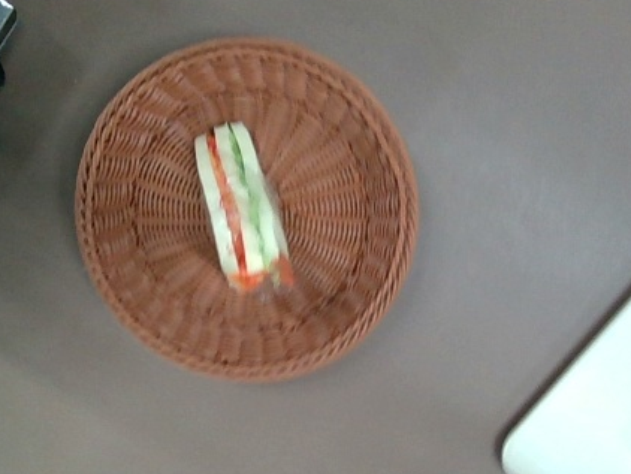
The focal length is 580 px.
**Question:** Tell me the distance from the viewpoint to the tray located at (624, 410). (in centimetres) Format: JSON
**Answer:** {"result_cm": 59.5}

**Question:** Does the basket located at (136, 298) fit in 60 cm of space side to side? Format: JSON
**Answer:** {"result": true}

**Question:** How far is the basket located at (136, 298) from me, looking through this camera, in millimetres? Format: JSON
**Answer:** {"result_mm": 539}

